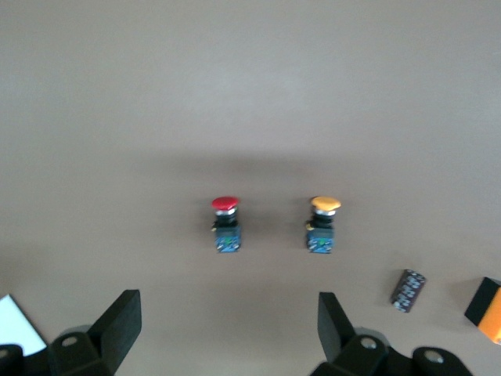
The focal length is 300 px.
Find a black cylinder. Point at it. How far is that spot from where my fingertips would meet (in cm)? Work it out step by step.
Where the fingertips would meet: pixel (232, 299), depth ≈ 16.4 cm
Black cylinder: pixel (407, 291), depth ≈ 46.8 cm
Forward = object depth - fingertip depth = 46.8 - 16.4 = 30.4 cm
Right of the fingertips ≈ 25.2 cm
Down from the fingertips ≈ 9.9 cm
Distance = √(forward² + right² + down²) = √(30.4² + 25.2² + 9.9²) = 40.7 cm
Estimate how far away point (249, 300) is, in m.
0.496
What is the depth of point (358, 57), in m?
0.414
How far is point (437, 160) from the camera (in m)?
0.446
